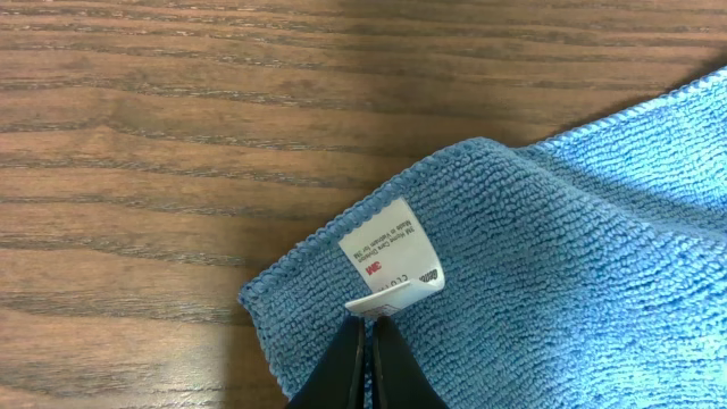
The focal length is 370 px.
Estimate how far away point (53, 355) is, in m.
0.091
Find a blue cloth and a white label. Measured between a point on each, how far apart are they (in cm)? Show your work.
Blue cloth: at (574, 319), depth: about 9.6 cm
White label: at (387, 248), depth: about 9.7 cm
Difference in the image plane: about 5.2 cm
Depth difference = 9.7 - 9.6 = 0.1 cm
Total distance = sqrt(difference in the image plane^2 + depth difference^2) = sqrt(5.2^2 + 0.1^2) = 5.2 cm
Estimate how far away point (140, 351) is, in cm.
9.3
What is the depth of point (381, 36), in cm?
10.7
